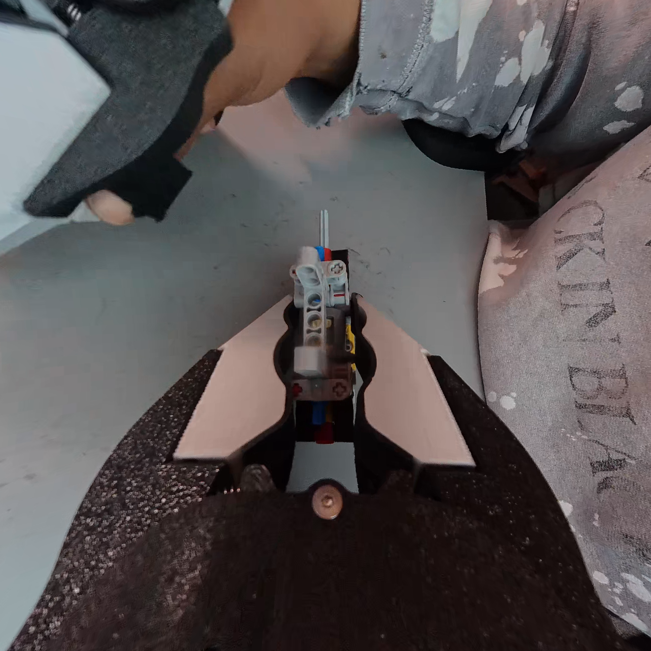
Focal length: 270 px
**Question:** Depth of the grey table at pixel 105,317 from the viewer? Tell me briefly.
**Answer:** 4.9 in or so.

**Question:** depth of pixel 48,277
Tell me briefly.
**Answer:** Close to 4.7 in.

**Question:** Identify whichever of pixel 406,437 and the grey-and-black beam-and-pin lego assembly at pixel 321,328 lies farther from the camera. Tell me briefly.
**Answer:** That would be the grey-and-black beam-and-pin lego assembly at pixel 321,328.

**Question:** Pixel 455,109: less than 20 in from camera? (yes/no)
**Answer:** Yes

**Question:** Is distance camera to pixel 189,431 smaller than 1 in? (yes/no)
**Answer:** No

